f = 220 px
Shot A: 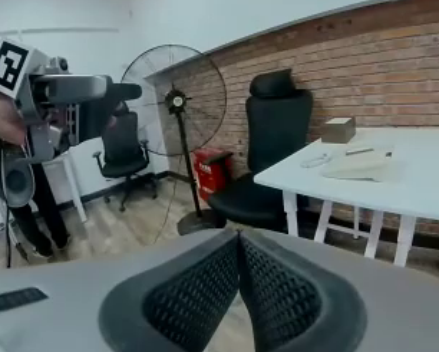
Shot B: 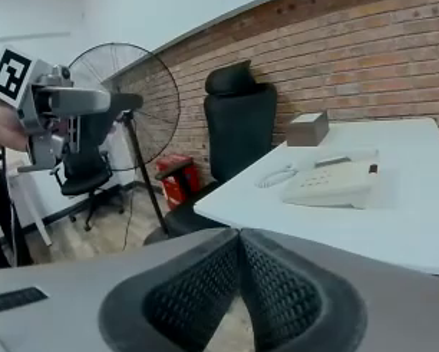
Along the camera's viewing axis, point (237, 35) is 1.1 m out.
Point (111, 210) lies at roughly 2.5 m from the camera.
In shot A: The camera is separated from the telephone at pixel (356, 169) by 0.6 m.
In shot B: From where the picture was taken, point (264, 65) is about 1.1 m away.
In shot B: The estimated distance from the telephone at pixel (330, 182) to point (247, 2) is 1.0 m.
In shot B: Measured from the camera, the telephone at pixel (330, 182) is 0.4 m away.
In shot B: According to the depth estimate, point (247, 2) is 0.9 m from the camera.
